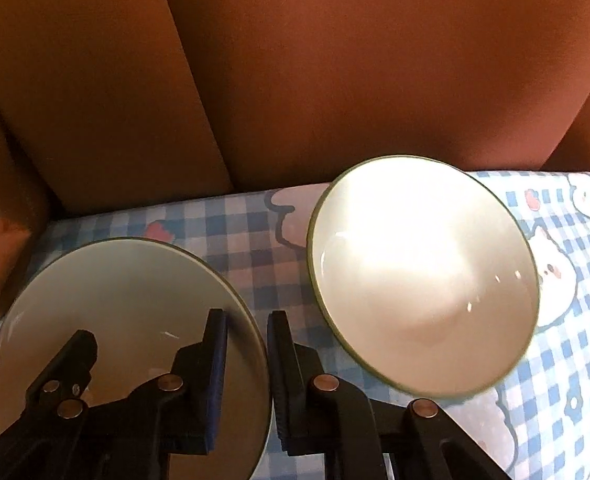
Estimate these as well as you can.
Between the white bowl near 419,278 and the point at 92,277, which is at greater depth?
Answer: the white bowl near 419,278
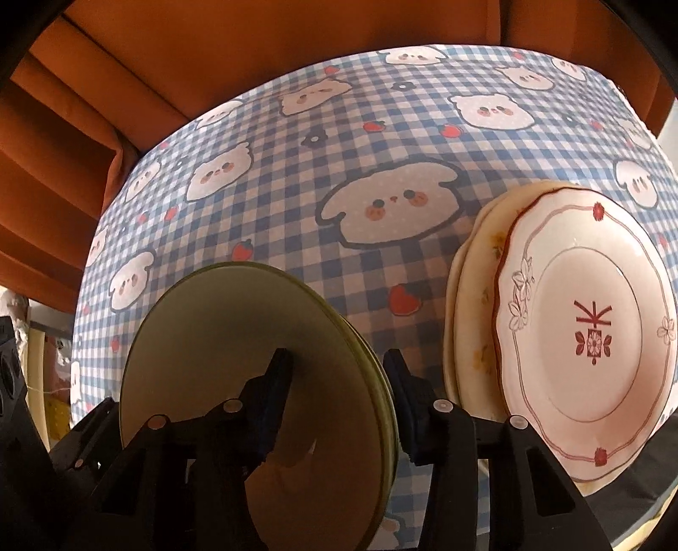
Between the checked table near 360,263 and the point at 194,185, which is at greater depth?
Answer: the point at 194,185
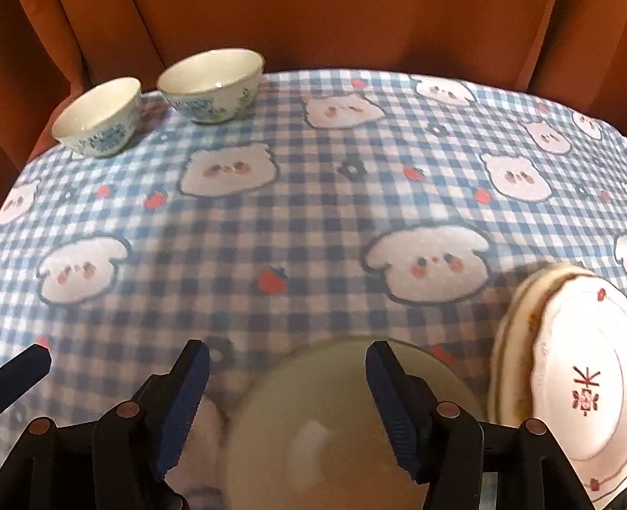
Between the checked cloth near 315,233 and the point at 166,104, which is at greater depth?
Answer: the point at 166,104
